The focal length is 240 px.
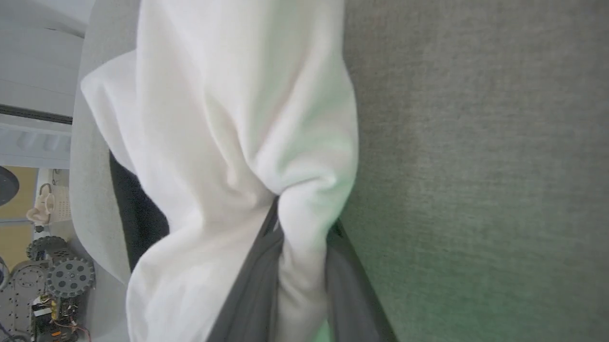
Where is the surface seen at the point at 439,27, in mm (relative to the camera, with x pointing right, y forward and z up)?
(59, 101, 63)

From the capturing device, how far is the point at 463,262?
9.3cm

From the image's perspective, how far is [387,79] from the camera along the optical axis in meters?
0.110

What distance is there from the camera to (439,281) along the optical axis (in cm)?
9.7

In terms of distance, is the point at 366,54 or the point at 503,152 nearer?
the point at 503,152

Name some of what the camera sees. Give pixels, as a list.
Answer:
- shirt (227, 118)

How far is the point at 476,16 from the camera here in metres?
0.095

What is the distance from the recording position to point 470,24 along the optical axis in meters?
0.096

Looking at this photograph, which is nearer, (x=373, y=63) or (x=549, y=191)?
(x=549, y=191)

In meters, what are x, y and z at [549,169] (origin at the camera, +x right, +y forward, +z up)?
(0.087, 0.081, 0.001)

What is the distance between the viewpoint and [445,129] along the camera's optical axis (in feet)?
0.320

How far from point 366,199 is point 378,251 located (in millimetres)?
24

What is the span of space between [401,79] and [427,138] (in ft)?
0.097

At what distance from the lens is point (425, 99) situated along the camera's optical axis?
0.102 meters

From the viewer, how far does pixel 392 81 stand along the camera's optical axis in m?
0.109

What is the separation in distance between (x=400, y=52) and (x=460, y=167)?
0.058m
